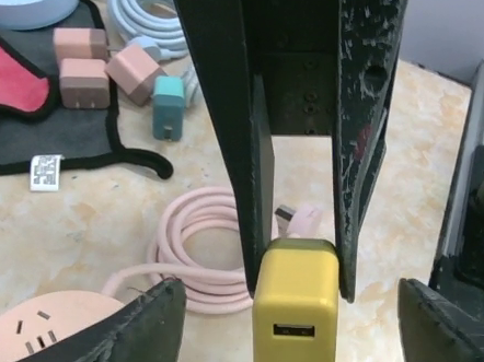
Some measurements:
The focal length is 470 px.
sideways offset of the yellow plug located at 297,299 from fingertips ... right: 0.2 cm
